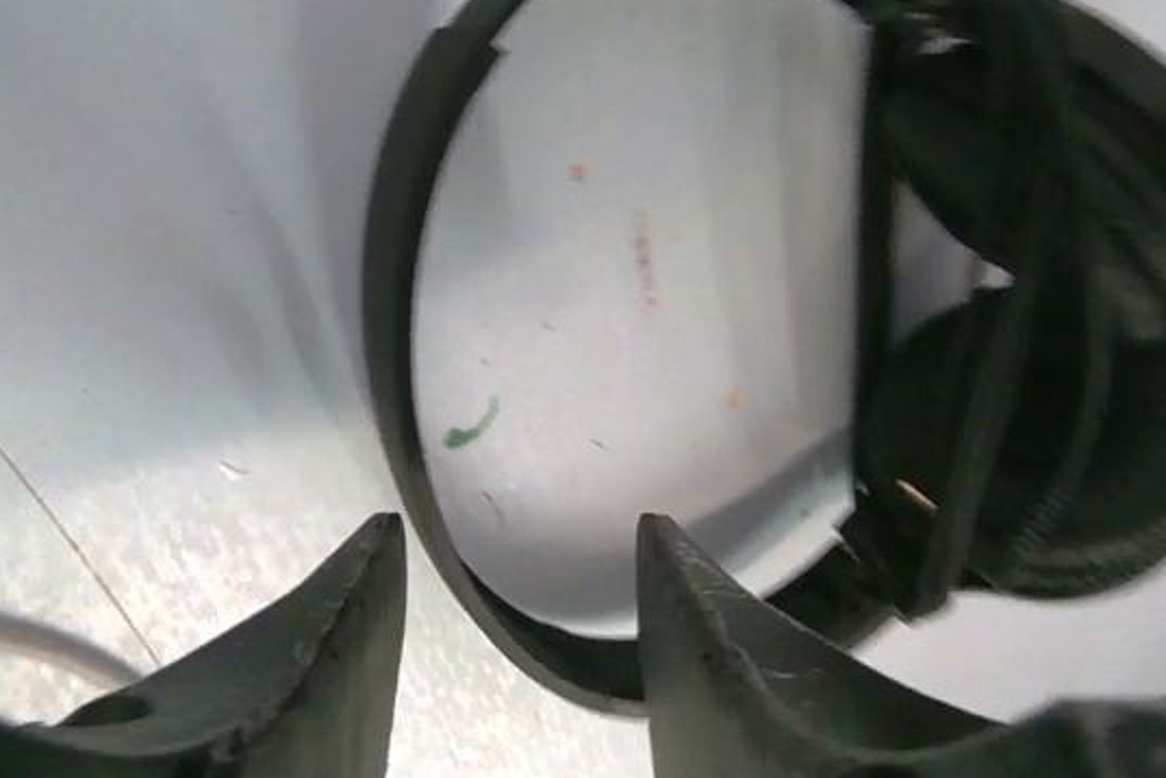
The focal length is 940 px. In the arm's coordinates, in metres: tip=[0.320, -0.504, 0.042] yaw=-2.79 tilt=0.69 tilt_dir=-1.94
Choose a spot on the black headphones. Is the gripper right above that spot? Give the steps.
Black headphones: at (1038, 446)
Going straight down, the gripper lands at: (446, 464)
Offset right in the picture ≈ 0.104 m
Offset up in the picture ≈ -0.001 m
Picture right, in the arm's axes = (cos(yaw), sin(yaw)) = (cos(-2.79), sin(-2.79)) = (-0.939, -0.344)
Picture up, in the arm's axes = (-sin(yaw), cos(yaw)) = (0.344, -0.939)
Move = offset right × picture right + offset up × picture up = 0.104 × (-0.939, -0.344) + (-0.001) × (0.344, -0.939) = (-0.098, -0.035) m
Target = tip + move = (0.320, -0.504) + (-0.098, -0.035) = (0.222, -0.539) m
Distance to move = √((-0.098)² + (-0.035)²) = 0.104 m
Lined up (within 0.02 m)? 0.104 ≥ 0.02, so no
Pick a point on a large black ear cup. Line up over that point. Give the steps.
Large black ear cup: at (1069, 555)
Going straight down, the gripper lands at: (446, 464)
Offset right in the picture ≈ 0.105 m
Offset up in the picture ≈ -0.019 m
Picture right, in the arm's axes = (cos(yaw), sin(yaw)) = (cos(-2.79), sin(-2.79)) = (-0.939, -0.344)
Picture up, in the arm's axes = (-sin(yaw), cos(yaw)) = (0.344, -0.939)
Move = offset right × picture right + offset up × picture up = 0.105 × (-0.939, -0.344) + (-0.019) × (0.344, -0.939) = (-0.105, -0.018) m
Target = tip + move = (0.320, -0.504) + (-0.105, -0.018) = (0.215, -0.522) m
Distance to move = √((-0.105)² + (-0.018)²) = 0.107 m
Lined up already (within 0.02 m)? 0.107 ≥ 0.02, so no
